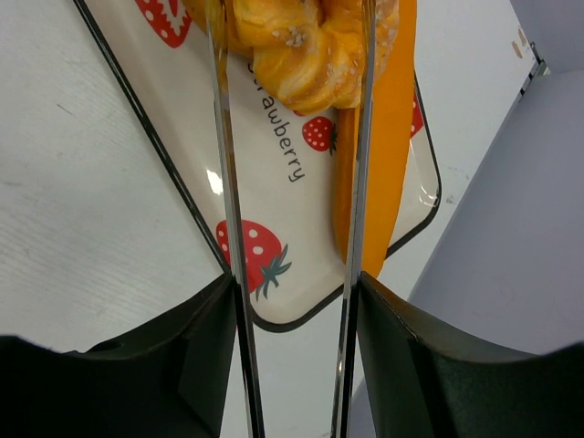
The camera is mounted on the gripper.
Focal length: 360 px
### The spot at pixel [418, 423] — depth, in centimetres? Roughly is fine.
7

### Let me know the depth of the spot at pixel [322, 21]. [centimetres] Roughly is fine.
23

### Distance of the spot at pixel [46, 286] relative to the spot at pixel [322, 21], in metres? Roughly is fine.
0.26

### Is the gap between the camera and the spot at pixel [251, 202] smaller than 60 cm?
Yes

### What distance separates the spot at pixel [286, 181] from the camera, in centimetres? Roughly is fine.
33

